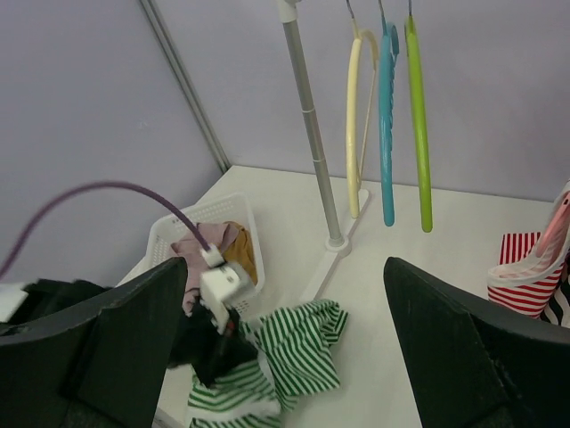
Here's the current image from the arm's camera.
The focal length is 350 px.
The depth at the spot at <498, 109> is 26 in.
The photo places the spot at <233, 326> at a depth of 16 in.
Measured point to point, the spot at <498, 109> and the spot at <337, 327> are 20 in apart.
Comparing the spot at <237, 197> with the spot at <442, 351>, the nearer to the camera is the spot at <442, 351>.
